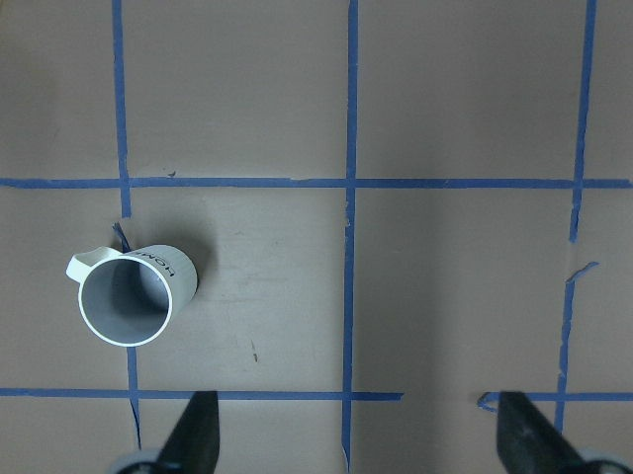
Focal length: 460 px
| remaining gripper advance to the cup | 318mm |
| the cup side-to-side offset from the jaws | 215mm to the left |
